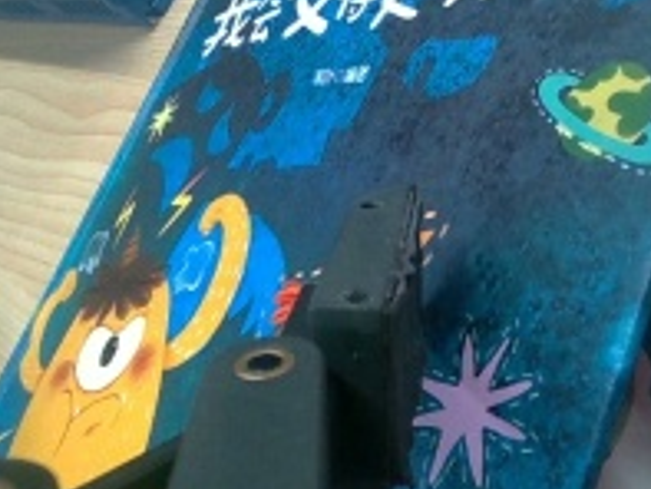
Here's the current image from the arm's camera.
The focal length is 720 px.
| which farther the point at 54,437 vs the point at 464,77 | the point at 54,437 |
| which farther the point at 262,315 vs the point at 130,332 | the point at 130,332 |
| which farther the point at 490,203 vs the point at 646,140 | the point at 490,203 |
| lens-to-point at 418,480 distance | 9.3 centimetres |
